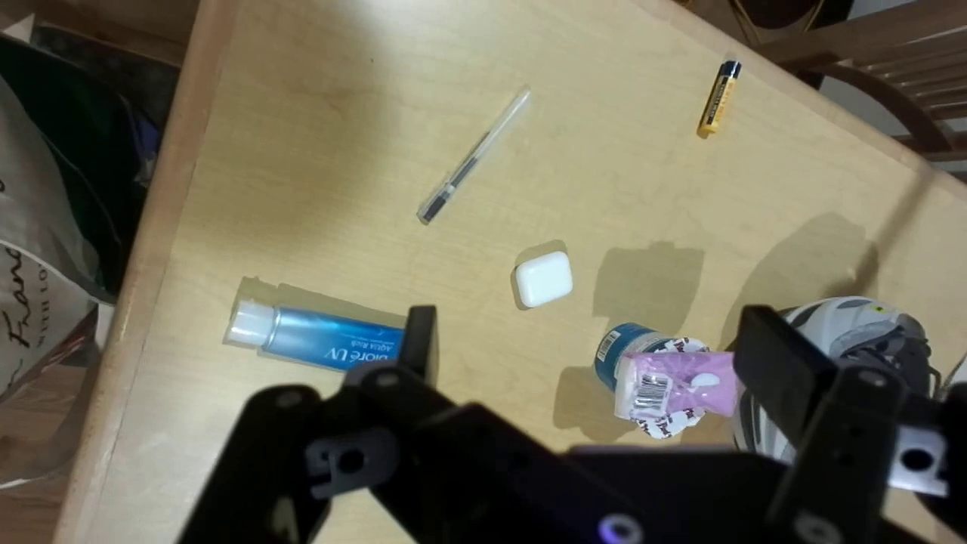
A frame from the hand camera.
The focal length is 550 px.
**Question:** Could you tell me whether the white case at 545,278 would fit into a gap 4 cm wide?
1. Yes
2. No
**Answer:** 2

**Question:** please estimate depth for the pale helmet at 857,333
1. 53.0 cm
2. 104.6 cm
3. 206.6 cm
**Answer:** 1

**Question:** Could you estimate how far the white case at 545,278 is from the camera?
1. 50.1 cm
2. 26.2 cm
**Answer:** 1

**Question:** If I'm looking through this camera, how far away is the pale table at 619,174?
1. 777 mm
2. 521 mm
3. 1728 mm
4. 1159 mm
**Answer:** 2

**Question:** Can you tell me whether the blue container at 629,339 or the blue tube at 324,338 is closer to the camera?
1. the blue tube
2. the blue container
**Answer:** 1

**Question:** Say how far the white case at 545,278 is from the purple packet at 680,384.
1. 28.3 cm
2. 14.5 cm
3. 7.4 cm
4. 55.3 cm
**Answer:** 2

